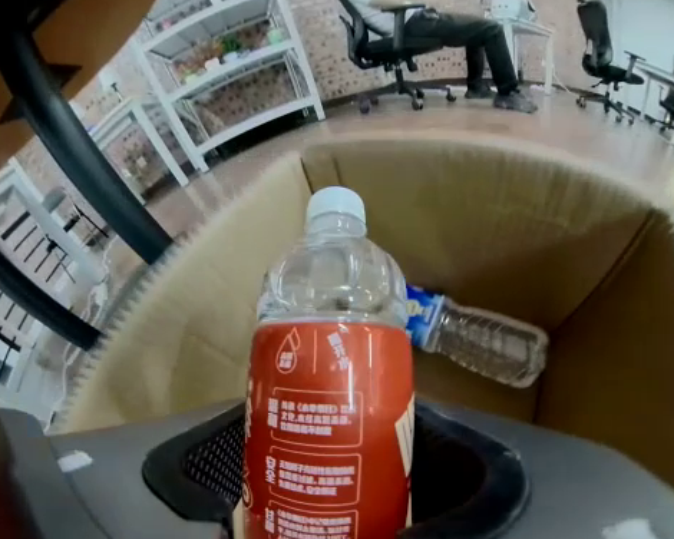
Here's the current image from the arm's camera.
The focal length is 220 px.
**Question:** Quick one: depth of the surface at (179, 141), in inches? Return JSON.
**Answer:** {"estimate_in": 65.1}

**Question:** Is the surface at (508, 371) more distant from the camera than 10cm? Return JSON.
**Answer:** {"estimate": true}

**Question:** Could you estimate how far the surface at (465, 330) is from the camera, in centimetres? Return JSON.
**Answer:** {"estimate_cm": 19.0}

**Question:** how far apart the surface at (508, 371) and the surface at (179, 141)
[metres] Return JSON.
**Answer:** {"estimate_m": 2.609}

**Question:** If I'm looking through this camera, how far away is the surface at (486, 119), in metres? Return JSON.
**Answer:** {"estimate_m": 0.834}

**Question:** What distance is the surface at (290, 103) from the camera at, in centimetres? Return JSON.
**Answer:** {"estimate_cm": 138.4}

